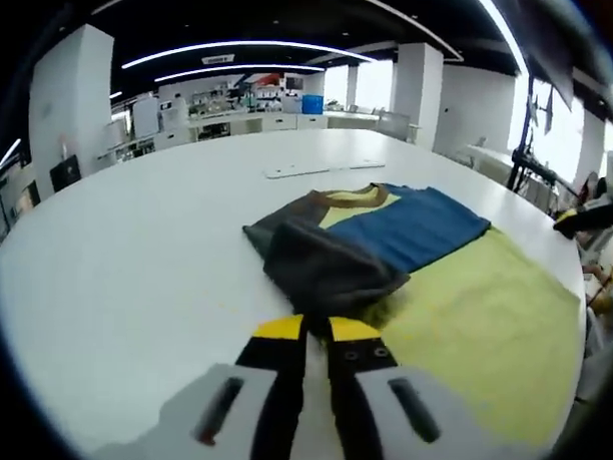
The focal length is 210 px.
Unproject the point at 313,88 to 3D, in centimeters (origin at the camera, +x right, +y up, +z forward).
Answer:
(18.3, 477.1, 602.9)

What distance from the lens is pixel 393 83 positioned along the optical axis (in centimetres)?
422.8

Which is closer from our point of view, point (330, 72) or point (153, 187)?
point (153, 187)

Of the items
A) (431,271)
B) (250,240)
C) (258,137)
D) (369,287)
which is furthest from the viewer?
(258,137)

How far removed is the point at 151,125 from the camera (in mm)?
1528

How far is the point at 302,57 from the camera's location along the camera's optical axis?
524.2cm

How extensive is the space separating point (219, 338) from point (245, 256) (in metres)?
0.092

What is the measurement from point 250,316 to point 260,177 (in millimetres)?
291

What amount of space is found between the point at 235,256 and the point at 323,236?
93mm

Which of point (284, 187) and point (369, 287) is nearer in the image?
point (369, 287)

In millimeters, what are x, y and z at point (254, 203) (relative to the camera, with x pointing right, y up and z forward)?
(-75, 38, 299)

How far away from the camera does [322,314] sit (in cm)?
13.2

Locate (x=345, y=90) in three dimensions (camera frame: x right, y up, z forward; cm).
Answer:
(119.8, 444.9, 564.5)

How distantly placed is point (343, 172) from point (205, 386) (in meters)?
0.427

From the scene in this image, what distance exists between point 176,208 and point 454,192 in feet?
1.765

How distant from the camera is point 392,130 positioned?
2476 millimetres

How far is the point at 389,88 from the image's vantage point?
441.1 cm

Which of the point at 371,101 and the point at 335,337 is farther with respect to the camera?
the point at 371,101

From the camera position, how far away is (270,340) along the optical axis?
8.4 cm

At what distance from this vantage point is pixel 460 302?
14.9cm

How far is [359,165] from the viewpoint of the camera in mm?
465

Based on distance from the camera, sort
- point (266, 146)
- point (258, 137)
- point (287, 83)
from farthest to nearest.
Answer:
1. point (287, 83)
2. point (258, 137)
3. point (266, 146)

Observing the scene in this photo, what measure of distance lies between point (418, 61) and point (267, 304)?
4959 mm
